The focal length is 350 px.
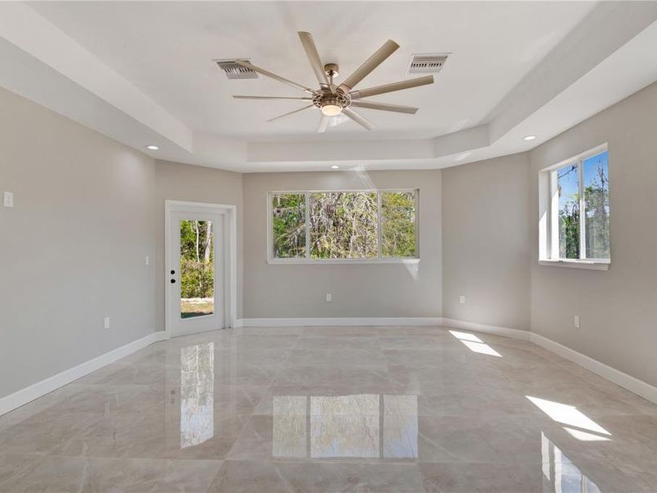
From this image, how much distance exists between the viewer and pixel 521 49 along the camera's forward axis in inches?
109

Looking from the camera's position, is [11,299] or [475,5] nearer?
[475,5]

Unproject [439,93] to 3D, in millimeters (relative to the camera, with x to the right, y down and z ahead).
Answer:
(1130, -1553, 3525)

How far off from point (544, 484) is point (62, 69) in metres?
4.08

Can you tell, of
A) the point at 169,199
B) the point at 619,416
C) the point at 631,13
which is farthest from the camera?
the point at 169,199

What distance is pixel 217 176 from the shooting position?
550 centimetres

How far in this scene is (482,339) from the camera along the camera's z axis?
4.70 m

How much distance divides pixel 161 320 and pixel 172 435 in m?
2.93

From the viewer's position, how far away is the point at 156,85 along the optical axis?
3.38 metres

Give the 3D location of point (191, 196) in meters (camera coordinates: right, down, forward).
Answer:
(-2.03, -0.74, 5.23)

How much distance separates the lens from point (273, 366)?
3761 mm

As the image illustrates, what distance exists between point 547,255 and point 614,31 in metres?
2.80

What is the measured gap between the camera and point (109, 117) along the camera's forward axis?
3.46 metres

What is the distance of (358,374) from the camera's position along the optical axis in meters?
3.47

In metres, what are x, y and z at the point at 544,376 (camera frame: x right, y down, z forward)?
(2.08, 1.26, 3.33)

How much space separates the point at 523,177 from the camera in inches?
184

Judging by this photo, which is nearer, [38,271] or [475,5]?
[475,5]

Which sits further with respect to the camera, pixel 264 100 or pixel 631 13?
pixel 264 100

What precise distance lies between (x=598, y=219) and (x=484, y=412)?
236cm

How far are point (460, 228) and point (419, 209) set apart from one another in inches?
27.8

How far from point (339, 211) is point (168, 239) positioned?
2.65 meters

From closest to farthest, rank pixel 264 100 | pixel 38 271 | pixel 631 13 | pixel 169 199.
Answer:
pixel 631 13 → pixel 38 271 → pixel 264 100 → pixel 169 199

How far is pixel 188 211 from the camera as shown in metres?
5.33
